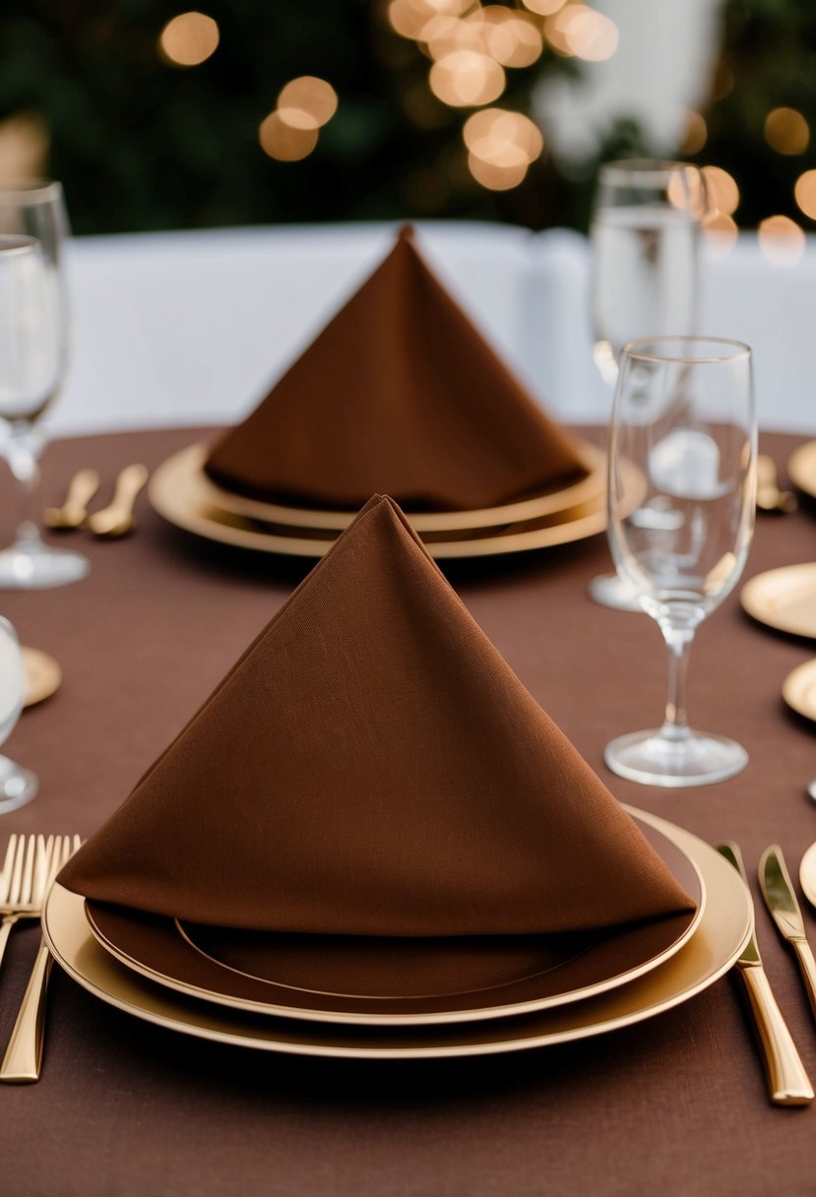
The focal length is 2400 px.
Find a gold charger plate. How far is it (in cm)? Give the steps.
Pixel: (426, 1038)
Opposite edges: (82, 985), (732, 962)
Apparent span = √((732 − 82)² + (985 − 962)²) = 650 px
Actual span ≈ 27.9 cm
Depth = focal length × actual span / apparent span = 2400 × 27.9 / 650 = 103.0 cm
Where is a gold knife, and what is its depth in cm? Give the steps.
Pixel: (770, 1019)
Opposite edges: (721, 844), (793, 1104)
Apparent span = √((793 − 721)² + (1104 − 844)²) = 270 px
Actual span ≈ 11.7 cm
Depth = focal length × actual span / apparent span = 2400 × 11.7 / 270 = 104.0 cm
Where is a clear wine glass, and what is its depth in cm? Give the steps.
Pixel: (681, 524)
Opposite edges: (673, 786), (688, 337)
Apparent span = √((688 − 673)² + (786 − 337)²) = 449 px
Actual span ≈ 24.9 cm
Depth = focal length × actual span / apparent span = 2400 × 24.9 / 449 = 133.1 cm
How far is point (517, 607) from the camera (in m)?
1.625
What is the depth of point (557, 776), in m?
1.088
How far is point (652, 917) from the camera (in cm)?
107.8
